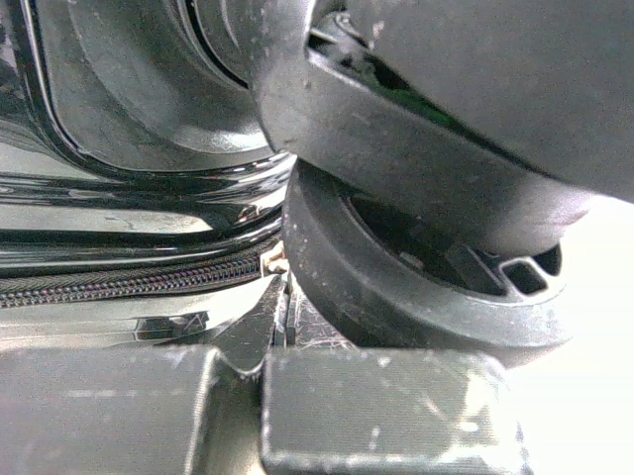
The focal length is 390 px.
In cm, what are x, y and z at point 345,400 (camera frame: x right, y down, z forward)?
(0.3, 1.3, 3.2)

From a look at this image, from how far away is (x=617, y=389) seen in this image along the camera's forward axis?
0.385 m

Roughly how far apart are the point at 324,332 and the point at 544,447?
12.69 inches

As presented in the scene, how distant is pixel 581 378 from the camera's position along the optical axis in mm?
374

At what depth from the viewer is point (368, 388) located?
0.107ft

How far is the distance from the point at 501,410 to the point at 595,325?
512 millimetres

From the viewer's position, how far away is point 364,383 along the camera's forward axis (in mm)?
33

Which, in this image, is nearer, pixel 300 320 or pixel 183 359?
pixel 183 359

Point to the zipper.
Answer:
(120, 282)

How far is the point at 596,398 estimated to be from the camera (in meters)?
0.367

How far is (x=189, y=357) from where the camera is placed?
0.038 meters

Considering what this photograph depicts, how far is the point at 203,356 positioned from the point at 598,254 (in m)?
0.641

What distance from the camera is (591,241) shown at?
545 millimetres

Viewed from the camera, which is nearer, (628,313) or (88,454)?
(88,454)

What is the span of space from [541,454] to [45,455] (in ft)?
1.223

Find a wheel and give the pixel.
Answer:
(416, 287)

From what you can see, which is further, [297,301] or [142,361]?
[297,301]

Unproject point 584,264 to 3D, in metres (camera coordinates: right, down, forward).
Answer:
(0.358, 0.030, 0.499)

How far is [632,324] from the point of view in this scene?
1.522ft
